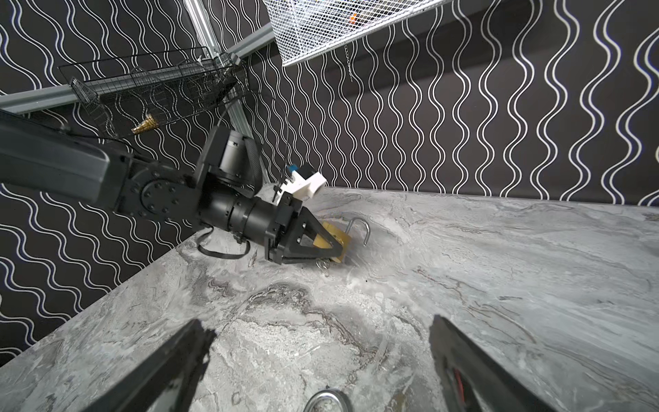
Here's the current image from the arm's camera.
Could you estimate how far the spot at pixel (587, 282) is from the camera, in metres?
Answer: 0.260 m.
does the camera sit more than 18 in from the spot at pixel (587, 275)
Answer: No.
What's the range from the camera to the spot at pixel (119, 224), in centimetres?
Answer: 59.0 cm.
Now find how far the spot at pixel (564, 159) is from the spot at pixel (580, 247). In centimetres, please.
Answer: 15.9 cm.
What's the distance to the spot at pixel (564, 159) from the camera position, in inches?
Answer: 14.9 in.
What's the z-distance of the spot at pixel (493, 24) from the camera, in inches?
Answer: 14.1 in.
